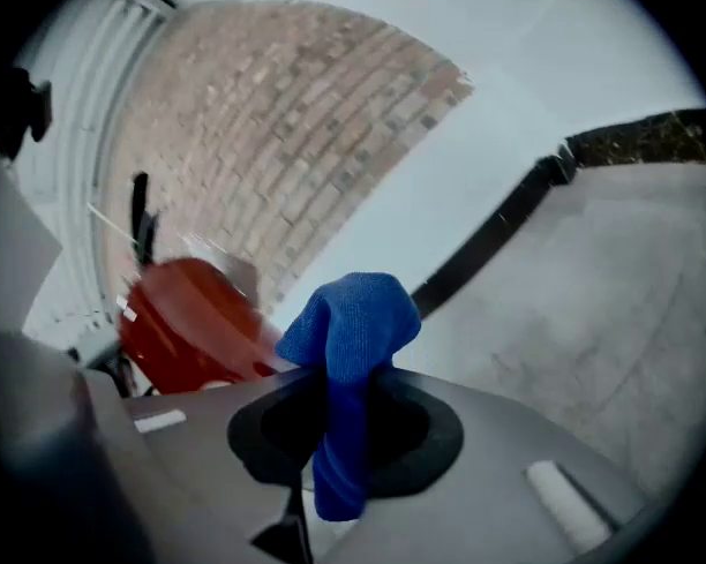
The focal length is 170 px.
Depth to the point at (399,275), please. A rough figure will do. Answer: 438mm
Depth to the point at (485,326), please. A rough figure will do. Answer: 282mm
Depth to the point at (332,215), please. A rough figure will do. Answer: 458mm
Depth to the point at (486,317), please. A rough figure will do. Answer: 292mm
